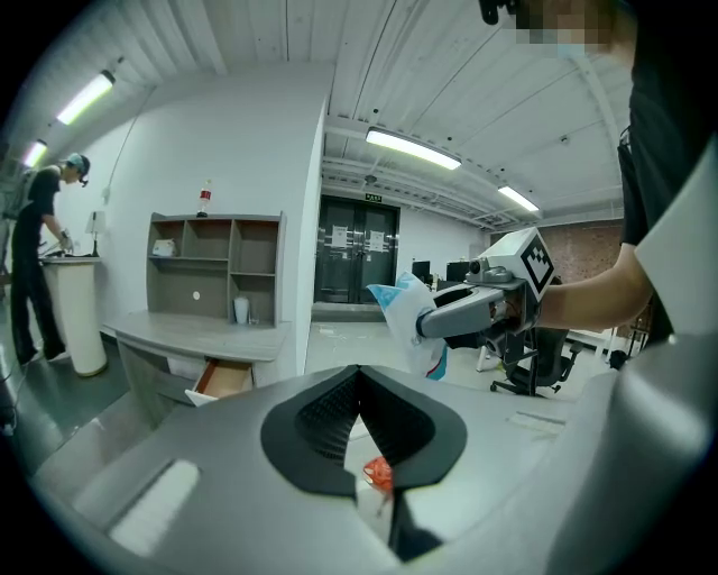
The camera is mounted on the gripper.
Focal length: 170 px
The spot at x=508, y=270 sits 0.16 m from the camera.
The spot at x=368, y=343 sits 2.42 m from the camera.
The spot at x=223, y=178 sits 0.79 m from the camera.
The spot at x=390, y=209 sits 3.85 m from the camera.
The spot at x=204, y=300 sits 0.82 m from the camera.
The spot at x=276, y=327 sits 0.83 m from the camera.
